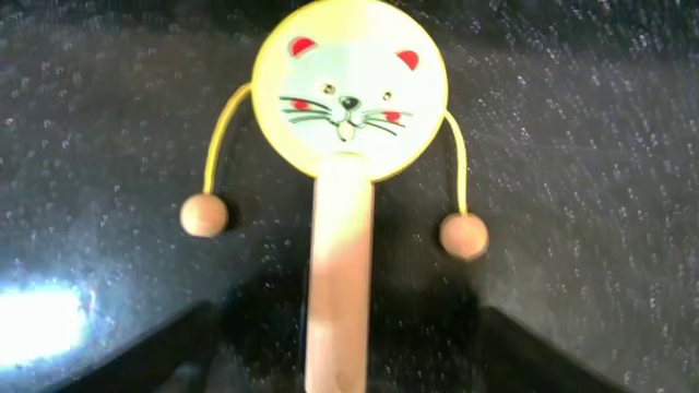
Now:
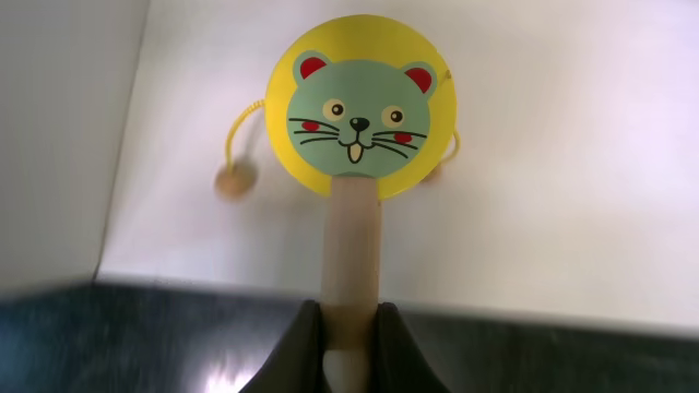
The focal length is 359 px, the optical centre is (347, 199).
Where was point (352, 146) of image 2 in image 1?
moved
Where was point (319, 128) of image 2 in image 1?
moved
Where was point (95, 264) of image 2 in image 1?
out of view
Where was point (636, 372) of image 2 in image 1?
out of view
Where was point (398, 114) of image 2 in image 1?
moved
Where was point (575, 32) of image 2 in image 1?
out of view
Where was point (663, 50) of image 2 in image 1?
out of view
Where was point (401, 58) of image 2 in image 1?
moved
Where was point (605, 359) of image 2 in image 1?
out of view
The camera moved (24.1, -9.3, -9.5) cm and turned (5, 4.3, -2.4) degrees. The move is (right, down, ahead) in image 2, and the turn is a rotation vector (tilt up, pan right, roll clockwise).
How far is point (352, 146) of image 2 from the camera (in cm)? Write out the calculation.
Same point in image 1: it moved, so can't triangulate
Depth by eye ≈ 9.1 cm
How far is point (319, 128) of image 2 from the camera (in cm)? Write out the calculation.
Same point in image 1: it moved, so can't triangulate
Depth by eye ≈ 9.1 cm
